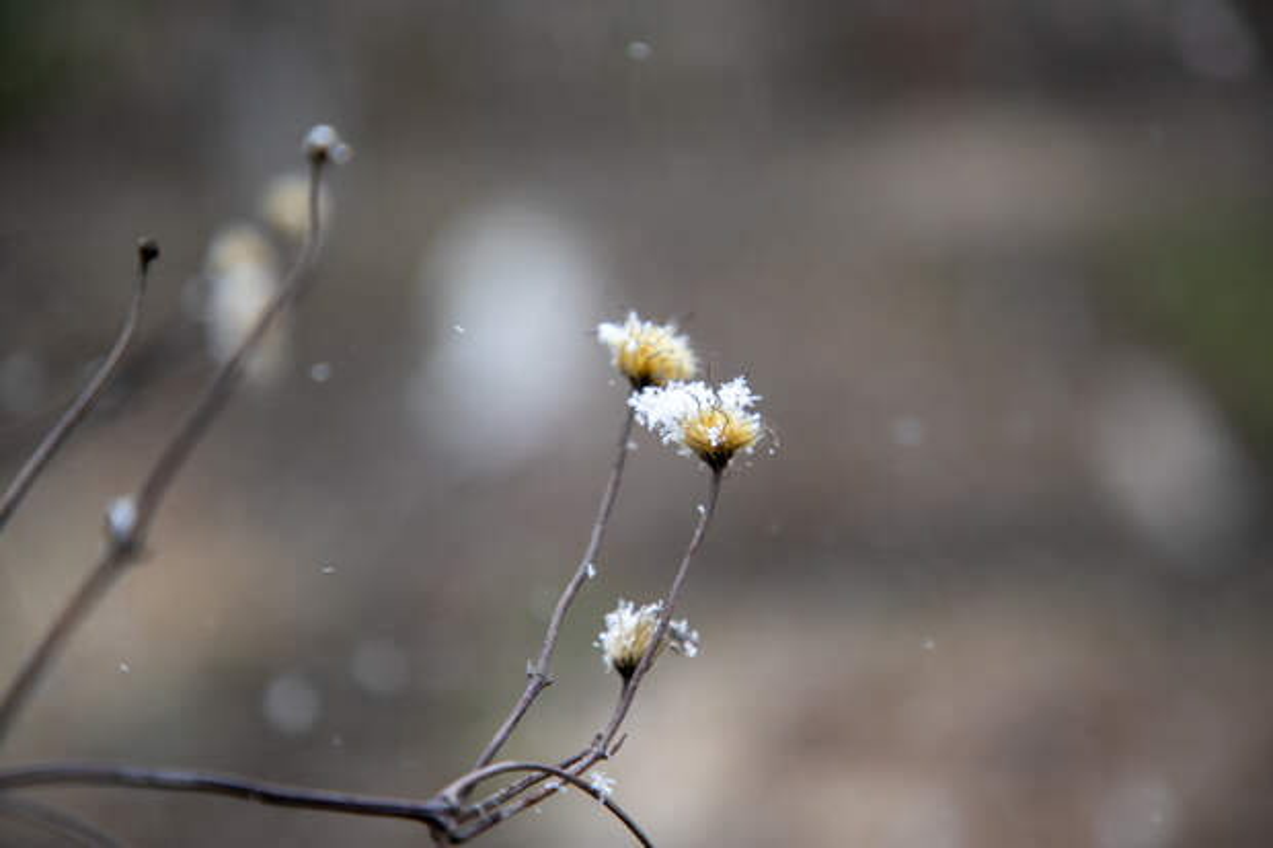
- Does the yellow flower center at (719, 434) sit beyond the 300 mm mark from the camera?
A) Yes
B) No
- B)
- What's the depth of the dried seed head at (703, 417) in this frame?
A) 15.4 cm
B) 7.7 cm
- A)
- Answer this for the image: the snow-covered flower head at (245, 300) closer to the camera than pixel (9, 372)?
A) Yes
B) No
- A)
